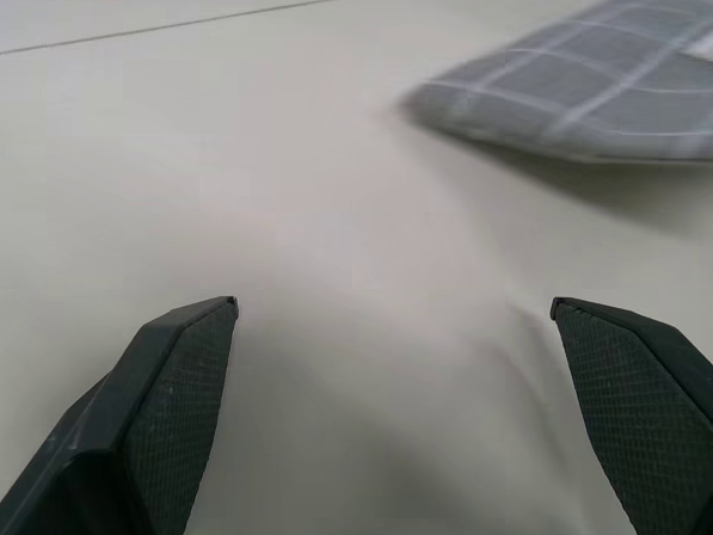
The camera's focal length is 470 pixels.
distance from camera to point (407, 472) (centimeters): 9.3
distance from camera to point (676, 522) (centimeters): 6.3
distance from camera to point (460, 201) (centimeters): 15.1
distance from camera to point (590, 90) (centimeters): 18.7
distance from camera to point (197, 497) (centimeters): 8.2
